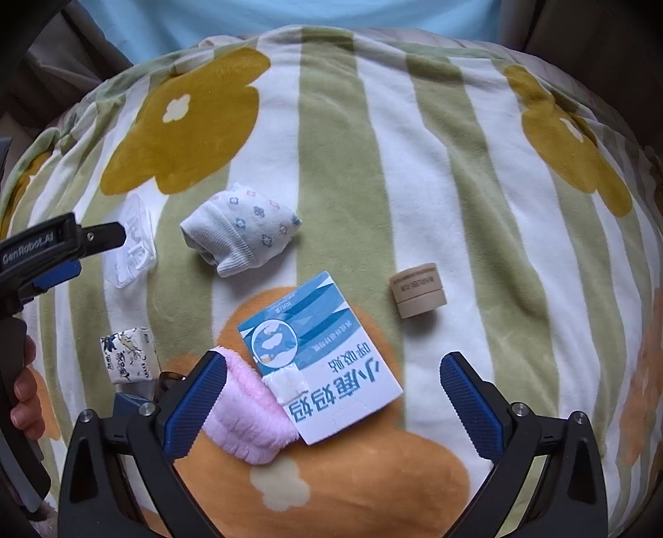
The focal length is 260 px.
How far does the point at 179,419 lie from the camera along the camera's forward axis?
0.214ft

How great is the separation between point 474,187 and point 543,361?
0.557 feet

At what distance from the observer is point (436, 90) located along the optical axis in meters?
0.207

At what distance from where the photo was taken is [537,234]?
18.6 cm

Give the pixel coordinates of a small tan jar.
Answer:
(419,289)

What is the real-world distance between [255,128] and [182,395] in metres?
0.252

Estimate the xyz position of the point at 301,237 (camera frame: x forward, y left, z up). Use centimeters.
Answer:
(19.9, 2.6, 4.0)

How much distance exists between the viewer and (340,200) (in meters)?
0.200

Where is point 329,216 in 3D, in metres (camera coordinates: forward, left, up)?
(0.199, 0.004, 0.058)

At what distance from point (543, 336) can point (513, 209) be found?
12.1 cm

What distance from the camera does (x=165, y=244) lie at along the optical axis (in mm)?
198

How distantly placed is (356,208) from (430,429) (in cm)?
18.3

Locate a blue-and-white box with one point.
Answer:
(319, 355)

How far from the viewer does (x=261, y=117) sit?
0.220 meters

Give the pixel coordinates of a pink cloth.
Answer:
[248, 418]

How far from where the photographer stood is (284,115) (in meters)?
0.218

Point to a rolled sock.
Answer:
(240, 228)

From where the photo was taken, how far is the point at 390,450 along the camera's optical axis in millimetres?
155
